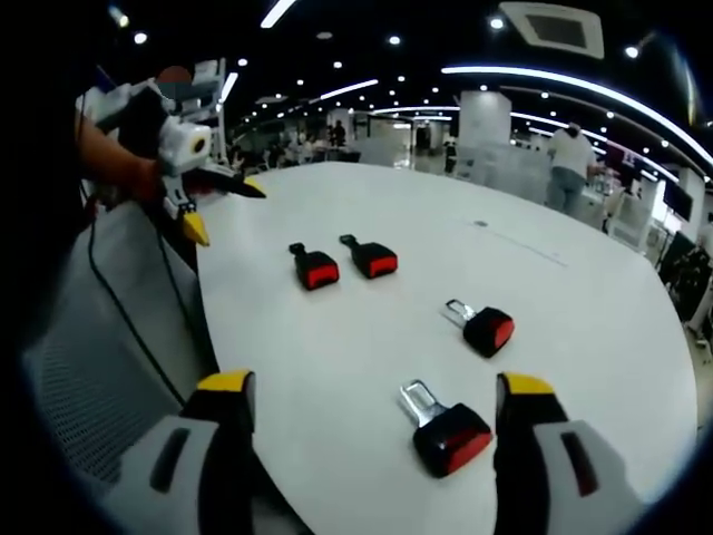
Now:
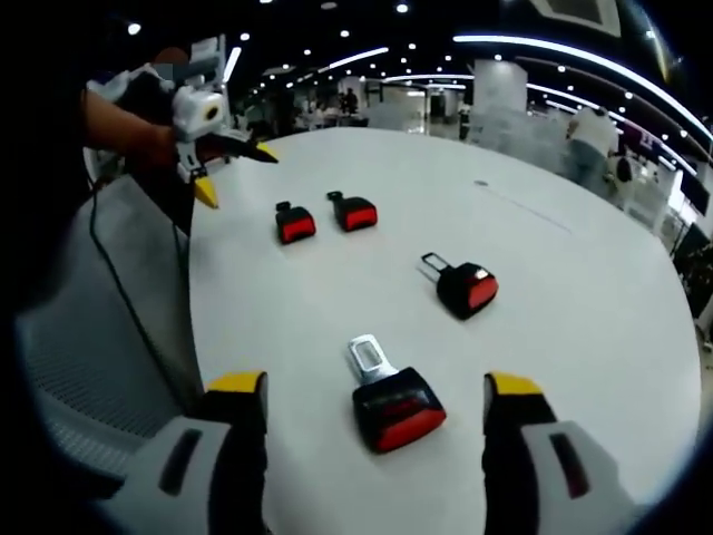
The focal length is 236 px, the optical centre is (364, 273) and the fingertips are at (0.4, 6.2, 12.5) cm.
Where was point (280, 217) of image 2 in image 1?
[301, 262]
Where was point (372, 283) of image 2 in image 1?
[405, 330]
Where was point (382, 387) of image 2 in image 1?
[440, 422]
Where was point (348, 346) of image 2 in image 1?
[399, 391]
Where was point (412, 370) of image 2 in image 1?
[462, 405]
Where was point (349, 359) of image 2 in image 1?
[401, 402]
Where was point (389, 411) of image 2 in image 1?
[449, 441]
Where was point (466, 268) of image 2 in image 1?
[487, 312]
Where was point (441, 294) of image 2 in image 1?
[468, 337]
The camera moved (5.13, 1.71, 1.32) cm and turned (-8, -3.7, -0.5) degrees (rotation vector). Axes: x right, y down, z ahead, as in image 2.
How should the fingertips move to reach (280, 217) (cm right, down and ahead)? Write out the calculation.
Match in image 1: (301, 262)
Lens distortion: too large to triangulate
Estimated depth ≈ 30.2 cm
Right of the camera ≈ -11.5 cm
Down from the camera ≈ -7.7 cm
Offset = (right, down, depth) - fingertips = (-11.5, -7.7, 30.2) - (0.4, 6.2, 12.5) = (-11.9, -13.9, 17.7) cm
Between the fingers? no
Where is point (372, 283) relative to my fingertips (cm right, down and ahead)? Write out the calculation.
Match in image 1: (405, 330)
Lens distortion: small
With the camera's turn undone = (405, 330) rotated by (8, 3.7, 0.5) degrees = (419, 297)
Parallax in x = 419 - 372 = 47 px
Pixels from centre = 419 - 364 = 55 px
Depth = (focal length · move right - pixels from centre · move ahead) / parallax = (236 · 5.13 - 55 · 1.32) / 47 = (1210.68 - 72.6) / 47 = 1138.08 / 47 = 24.2 cm
Right of the camera = (x - centre x) · depth / focal length = (372 - 364) · 24.2 / 236 = 0.8 cm
Down from the camera = (y - centre y) · depth / focal length = (283 - 273) · 24.2 / 236 = 1.0 cm
Offset = (right, down, depth) - fingertips = (0.8, 1.0, 24.2) - (0.4, 6.2, 12.5) = (0.4, -5.2, 11.7) cm
Between the fingers? no
